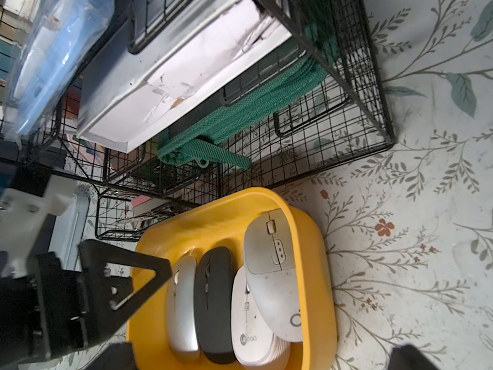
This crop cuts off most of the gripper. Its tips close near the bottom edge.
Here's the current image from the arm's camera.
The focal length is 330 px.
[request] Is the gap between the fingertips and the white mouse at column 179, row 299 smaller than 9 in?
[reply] Nope
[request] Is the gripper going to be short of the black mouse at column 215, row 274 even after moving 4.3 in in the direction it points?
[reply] Yep
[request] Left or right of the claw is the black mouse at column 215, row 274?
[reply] left
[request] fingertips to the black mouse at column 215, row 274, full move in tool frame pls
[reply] 2.3 in left, 6.6 in down and 8.5 in forward
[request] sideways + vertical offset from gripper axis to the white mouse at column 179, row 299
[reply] 4.1 in left and 8.1 in down
